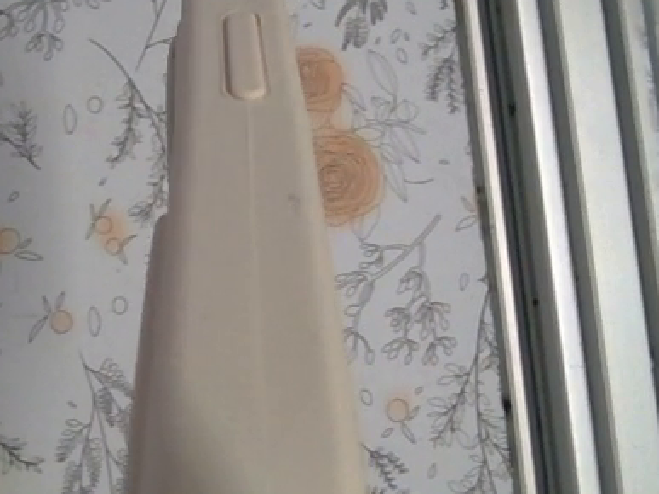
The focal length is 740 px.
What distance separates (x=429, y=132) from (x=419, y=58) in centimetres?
3.1

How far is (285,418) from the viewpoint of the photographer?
0.061 meters

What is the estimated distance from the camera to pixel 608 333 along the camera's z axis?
0.323 m

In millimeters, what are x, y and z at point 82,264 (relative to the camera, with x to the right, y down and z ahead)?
(-95, 7, 274)

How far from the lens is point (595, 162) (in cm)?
32.7

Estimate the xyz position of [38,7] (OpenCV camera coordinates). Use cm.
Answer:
(-11.5, -9.4, 27.4)

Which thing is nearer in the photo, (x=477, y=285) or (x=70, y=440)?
(x=70, y=440)

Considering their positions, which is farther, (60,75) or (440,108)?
(440,108)

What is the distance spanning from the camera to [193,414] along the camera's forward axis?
0.061m

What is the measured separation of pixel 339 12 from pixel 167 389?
0.267 meters

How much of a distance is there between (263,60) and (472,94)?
246 mm

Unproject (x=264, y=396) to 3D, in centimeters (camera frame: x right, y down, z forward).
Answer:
(-0.6, 1.2, 6.2)

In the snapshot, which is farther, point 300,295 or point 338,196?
point 338,196

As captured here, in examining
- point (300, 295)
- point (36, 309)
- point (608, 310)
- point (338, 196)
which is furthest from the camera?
point (608, 310)

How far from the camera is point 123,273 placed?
27.7 centimetres

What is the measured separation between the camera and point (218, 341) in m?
0.064

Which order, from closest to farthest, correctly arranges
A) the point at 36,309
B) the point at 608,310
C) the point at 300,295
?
1. the point at 300,295
2. the point at 36,309
3. the point at 608,310

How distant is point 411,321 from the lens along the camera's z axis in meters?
0.305

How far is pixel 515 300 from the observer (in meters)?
0.317

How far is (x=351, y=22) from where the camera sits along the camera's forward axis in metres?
0.307

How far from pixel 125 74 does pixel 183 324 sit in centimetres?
23.9

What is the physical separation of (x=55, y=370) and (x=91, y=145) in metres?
0.087

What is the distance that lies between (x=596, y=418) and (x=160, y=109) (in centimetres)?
21.8
